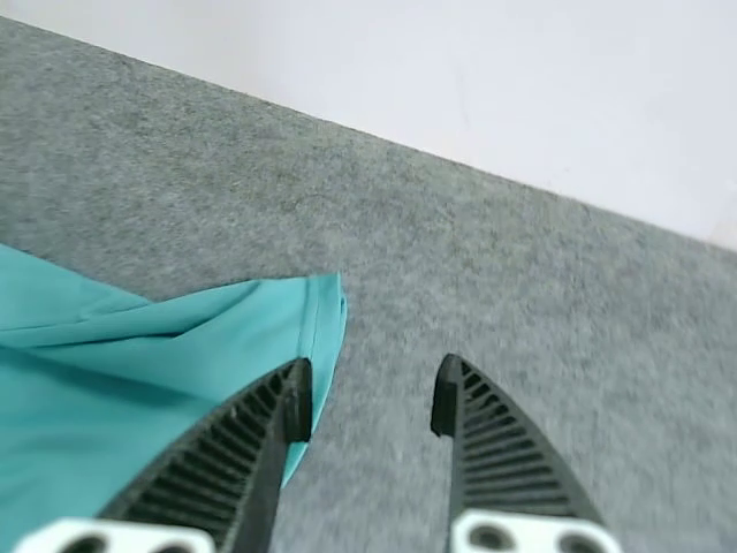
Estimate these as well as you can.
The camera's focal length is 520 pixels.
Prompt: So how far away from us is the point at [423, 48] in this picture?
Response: 34 centimetres

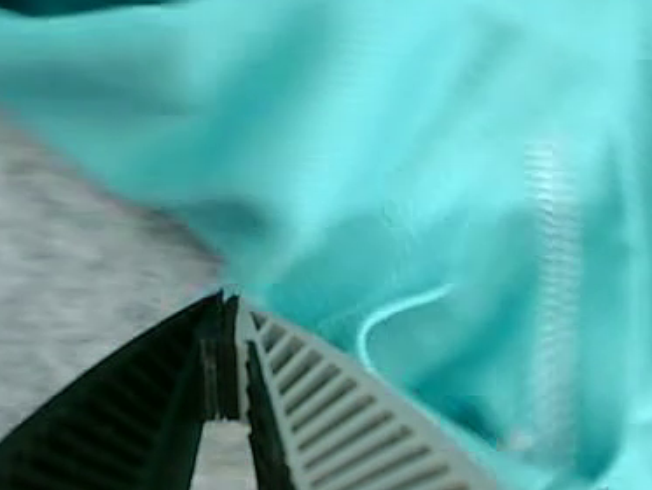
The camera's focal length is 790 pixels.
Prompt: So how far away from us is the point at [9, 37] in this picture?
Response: 13 centimetres

